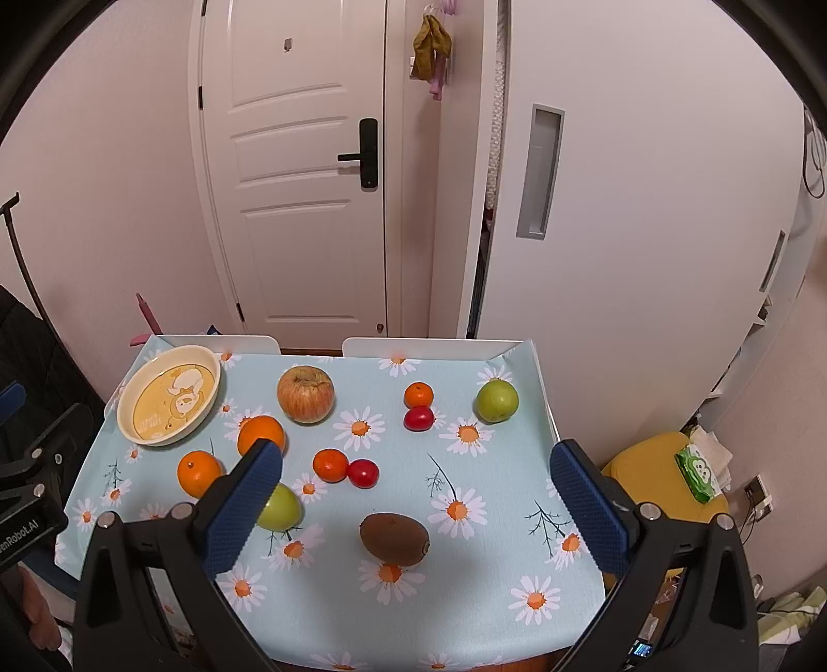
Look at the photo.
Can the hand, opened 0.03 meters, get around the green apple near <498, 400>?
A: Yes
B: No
B
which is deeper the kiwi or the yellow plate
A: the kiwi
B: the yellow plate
B
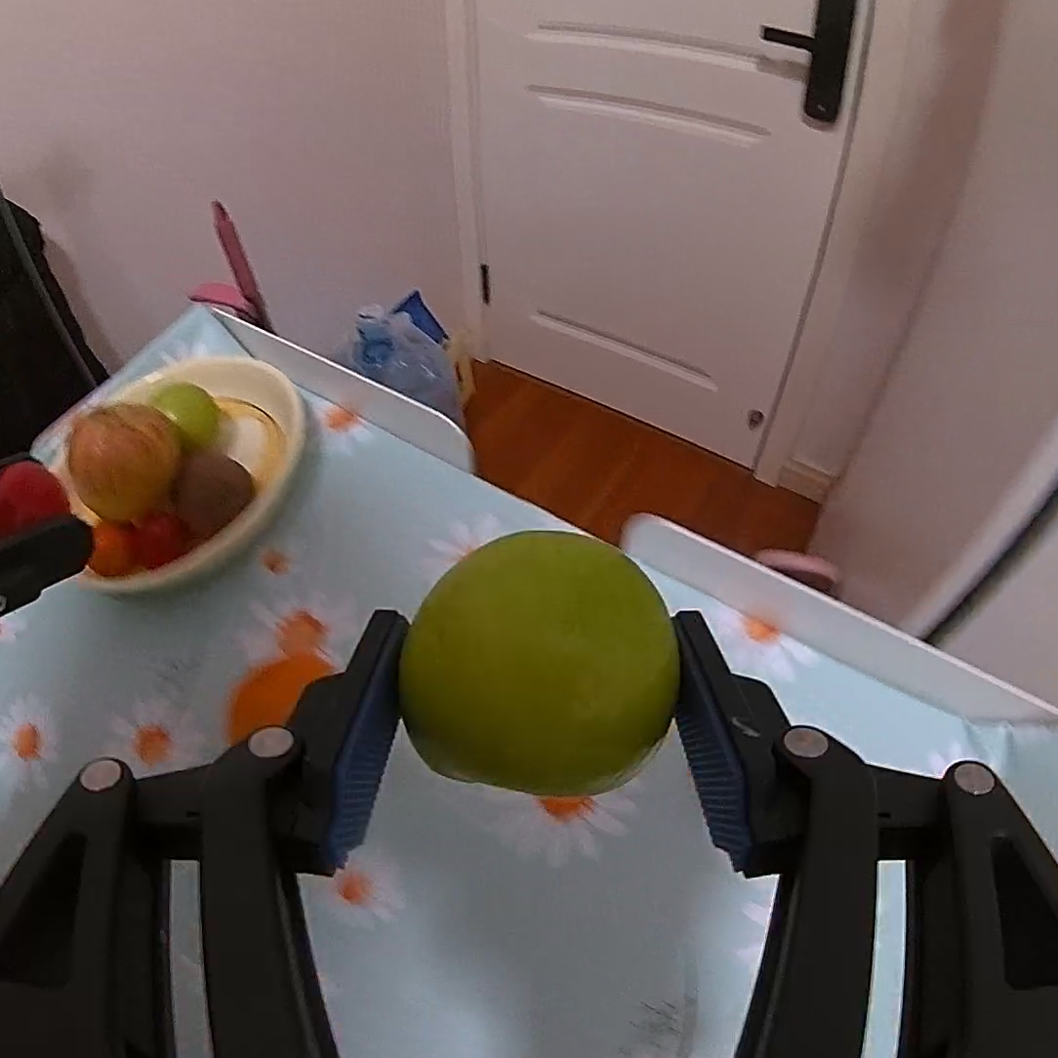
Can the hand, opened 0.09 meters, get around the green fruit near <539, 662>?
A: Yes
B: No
A
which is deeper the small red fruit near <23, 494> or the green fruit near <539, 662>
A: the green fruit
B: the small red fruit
B
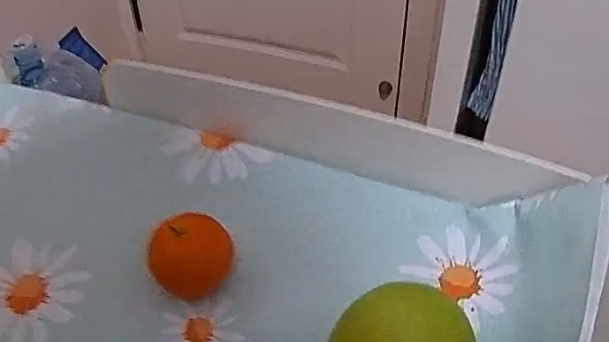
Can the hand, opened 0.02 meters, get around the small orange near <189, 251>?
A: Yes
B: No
B
